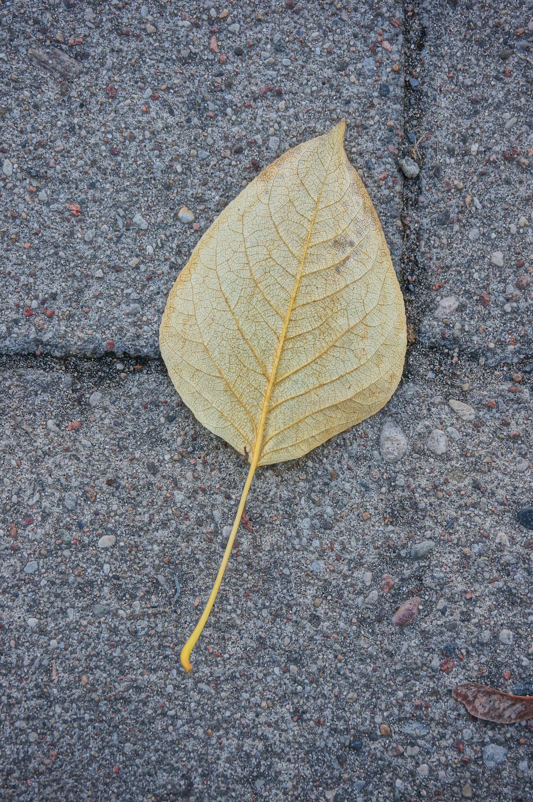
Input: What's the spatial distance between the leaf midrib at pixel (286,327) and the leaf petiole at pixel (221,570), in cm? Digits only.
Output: 5.6
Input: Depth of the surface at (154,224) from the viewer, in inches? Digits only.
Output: 5.3
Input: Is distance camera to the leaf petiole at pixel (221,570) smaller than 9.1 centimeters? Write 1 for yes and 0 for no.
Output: 0
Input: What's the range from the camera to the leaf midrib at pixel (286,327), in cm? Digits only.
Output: 11.8
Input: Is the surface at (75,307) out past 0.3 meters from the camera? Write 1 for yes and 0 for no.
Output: 0
